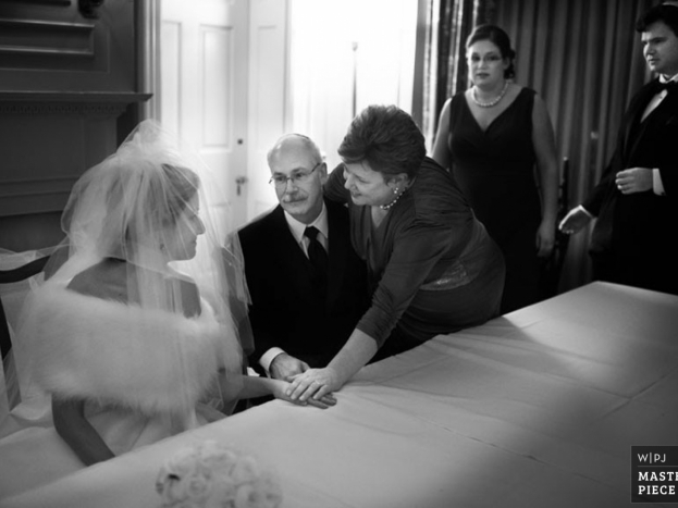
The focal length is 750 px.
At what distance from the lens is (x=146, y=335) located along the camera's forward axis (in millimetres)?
1724

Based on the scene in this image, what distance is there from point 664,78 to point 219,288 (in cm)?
211

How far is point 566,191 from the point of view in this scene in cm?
445

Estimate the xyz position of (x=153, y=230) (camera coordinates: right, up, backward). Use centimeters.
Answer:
(-43, 6, -176)

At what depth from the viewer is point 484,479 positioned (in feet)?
4.46

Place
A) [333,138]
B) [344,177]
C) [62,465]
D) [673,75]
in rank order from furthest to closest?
[333,138]
[673,75]
[344,177]
[62,465]

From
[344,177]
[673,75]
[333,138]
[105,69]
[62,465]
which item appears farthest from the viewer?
[333,138]

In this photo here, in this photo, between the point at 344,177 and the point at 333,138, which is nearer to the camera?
the point at 344,177

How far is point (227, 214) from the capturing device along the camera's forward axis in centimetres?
213

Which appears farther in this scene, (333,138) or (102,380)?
(333,138)

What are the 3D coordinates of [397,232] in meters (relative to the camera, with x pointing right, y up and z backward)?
(0.16, 0.06, -2.10)

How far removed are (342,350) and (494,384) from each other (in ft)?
1.25

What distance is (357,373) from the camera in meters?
1.90

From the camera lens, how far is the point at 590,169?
14.8ft

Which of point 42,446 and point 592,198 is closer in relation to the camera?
point 42,446

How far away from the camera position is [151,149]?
6.02ft

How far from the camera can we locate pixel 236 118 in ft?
18.2

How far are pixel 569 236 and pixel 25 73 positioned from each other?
10.7 ft

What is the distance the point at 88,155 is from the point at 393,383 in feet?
10.6

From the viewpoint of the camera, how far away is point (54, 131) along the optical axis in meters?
4.30

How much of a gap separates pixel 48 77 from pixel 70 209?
2751mm

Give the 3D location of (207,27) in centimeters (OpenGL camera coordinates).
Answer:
(-92, 158, -523)

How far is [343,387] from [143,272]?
54 cm
